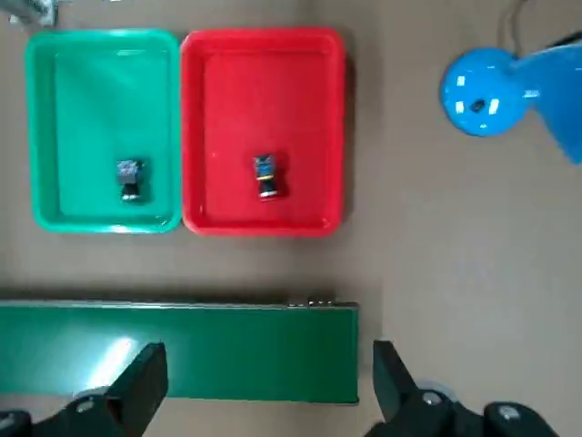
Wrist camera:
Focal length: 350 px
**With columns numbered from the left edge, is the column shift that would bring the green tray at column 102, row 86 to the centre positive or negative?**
positive

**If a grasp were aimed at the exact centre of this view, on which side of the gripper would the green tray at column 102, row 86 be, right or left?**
left

